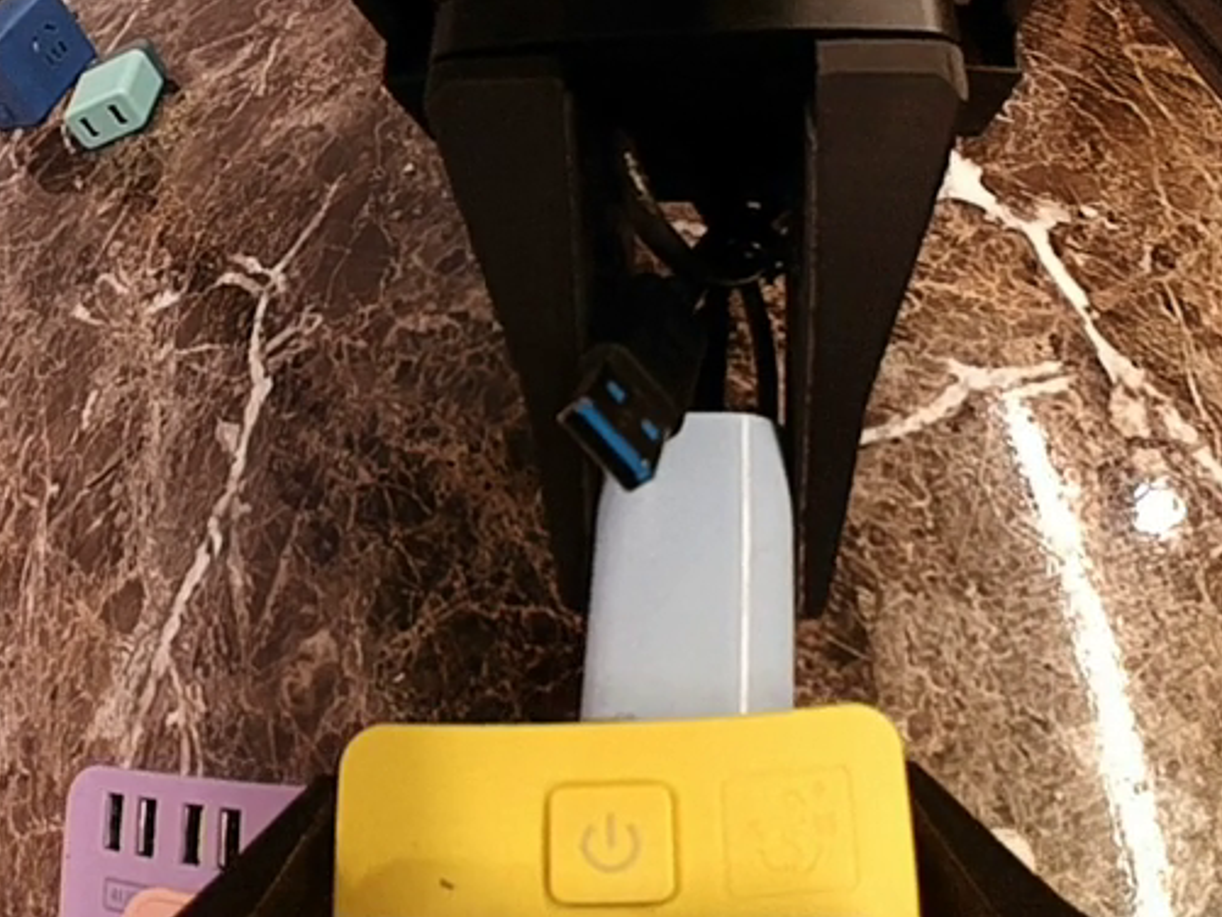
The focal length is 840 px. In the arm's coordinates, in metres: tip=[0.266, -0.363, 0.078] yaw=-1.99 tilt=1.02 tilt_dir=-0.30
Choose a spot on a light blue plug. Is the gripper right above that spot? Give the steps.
Light blue plug: at (115, 96)
Going straight down, the gripper lands at: (622, 818)
Error right in the picture ≈ -0.236 m
Error up in the picture ≈ 0.281 m
Picture right, in the arm's axes = (cos(yaw), sin(yaw)) = (cos(-1.99), sin(-1.99)) = (-0.407, -0.913)
Picture up, in the arm's axes = (-sin(yaw), cos(yaw)) = (0.913, -0.407)
Move = error right · picture right + error up · picture up = -0.236 · (-0.407, -0.913) + 0.281 · (0.913, -0.407) = (0.353, 0.101) m
Goal = tip + move = (0.266, -0.363) + (0.353, 0.101) = (0.619, -0.262) m
Length of the move = √(0.353² + 0.101²) = 0.367 m
Lined up (within 0.02 m)? 0.367 ≥ 0.02, so no
